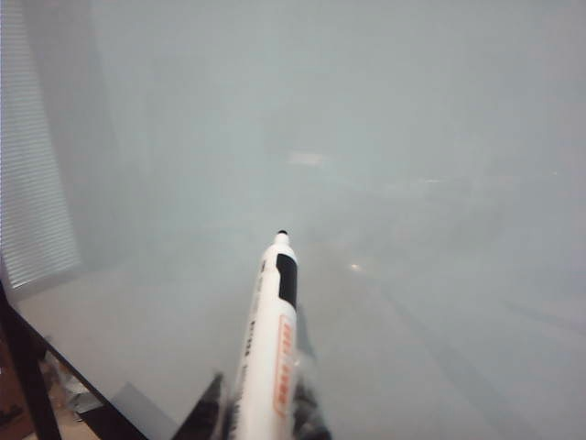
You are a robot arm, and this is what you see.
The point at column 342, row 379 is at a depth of 267 millimetres.
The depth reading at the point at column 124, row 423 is 544 millimetres.
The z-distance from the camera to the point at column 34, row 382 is 1031 millimetres.
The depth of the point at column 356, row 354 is 256 millimetres.
